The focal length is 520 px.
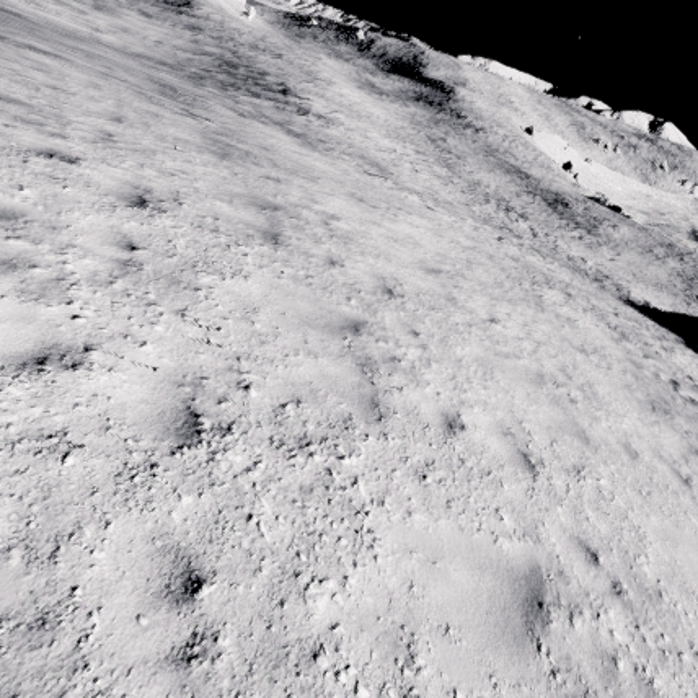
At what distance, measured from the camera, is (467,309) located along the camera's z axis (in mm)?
10992

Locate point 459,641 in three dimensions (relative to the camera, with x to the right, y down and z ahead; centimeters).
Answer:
(77, 204, 341)

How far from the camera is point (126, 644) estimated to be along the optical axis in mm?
2457

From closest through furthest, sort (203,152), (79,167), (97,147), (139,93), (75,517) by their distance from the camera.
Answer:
(75,517) → (79,167) → (97,147) → (203,152) → (139,93)

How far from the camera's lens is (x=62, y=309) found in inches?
174

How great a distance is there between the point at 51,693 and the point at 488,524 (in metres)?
3.70

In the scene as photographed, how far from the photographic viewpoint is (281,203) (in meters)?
10.8

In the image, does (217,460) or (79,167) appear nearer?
(217,460)

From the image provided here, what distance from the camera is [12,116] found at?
7381 mm

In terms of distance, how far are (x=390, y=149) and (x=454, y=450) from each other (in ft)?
148

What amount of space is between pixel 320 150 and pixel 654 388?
15777mm

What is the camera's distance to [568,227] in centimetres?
5637

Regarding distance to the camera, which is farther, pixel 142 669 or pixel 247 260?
pixel 247 260

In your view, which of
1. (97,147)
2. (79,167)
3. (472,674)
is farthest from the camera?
(97,147)

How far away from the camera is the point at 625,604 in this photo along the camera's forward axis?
15.4 feet

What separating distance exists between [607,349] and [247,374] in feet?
42.6

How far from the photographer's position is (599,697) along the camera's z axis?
3.56m

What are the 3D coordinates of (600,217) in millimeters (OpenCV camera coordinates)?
(33958, -17217, 71476)

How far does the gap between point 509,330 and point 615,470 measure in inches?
175

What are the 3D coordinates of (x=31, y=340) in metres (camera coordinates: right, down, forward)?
(-2.34, -0.04, 3.94)

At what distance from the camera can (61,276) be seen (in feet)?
15.7

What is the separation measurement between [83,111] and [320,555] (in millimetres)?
9130

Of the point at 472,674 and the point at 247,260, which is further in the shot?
the point at 247,260
